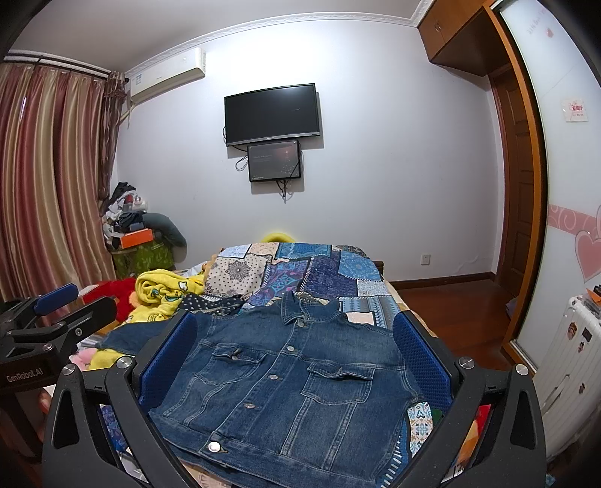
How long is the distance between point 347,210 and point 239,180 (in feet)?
2.913

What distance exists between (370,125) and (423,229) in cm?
94.6

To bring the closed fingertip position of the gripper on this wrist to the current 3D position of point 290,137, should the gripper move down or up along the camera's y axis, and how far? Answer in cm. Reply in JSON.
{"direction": "up", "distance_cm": 85.9}

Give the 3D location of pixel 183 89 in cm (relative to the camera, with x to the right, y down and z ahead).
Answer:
(-100.0, -146.2, 159.2)

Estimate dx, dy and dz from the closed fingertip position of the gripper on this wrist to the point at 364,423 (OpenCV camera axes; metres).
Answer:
(0.101, 0.212, 0.119)

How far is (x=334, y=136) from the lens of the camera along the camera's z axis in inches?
62.91

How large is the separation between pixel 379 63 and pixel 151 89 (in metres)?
2.083

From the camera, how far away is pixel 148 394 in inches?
2.27

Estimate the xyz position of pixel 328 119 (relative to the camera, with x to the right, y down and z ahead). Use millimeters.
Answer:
(276, -988, 1565)

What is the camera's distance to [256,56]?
1.460 meters

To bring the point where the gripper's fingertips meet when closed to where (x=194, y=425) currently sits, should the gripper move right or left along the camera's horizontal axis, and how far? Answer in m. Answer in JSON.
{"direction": "left", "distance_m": 0.149}

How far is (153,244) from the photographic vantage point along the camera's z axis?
66.30 inches

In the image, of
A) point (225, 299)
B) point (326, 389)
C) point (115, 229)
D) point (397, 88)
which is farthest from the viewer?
point (115, 229)

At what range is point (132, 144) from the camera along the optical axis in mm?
1770

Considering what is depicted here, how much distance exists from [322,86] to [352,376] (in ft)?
6.177

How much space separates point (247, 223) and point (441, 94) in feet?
6.791

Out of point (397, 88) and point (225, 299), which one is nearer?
point (225, 299)

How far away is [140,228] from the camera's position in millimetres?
1527

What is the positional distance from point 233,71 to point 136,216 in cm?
146.2

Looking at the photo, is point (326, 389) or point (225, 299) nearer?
point (326, 389)

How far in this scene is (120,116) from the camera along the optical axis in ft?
5.386

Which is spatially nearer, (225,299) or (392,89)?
(225,299)

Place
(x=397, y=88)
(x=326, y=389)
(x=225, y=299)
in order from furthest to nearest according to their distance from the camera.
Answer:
(x=397, y=88) → (x=225, y=299) → (x=326, y=389)

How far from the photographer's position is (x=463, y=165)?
1.509 metres

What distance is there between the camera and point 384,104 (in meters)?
1.474

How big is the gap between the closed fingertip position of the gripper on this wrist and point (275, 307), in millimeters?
527

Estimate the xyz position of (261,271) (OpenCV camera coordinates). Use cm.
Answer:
(-13.1, 9.9, 97.4)
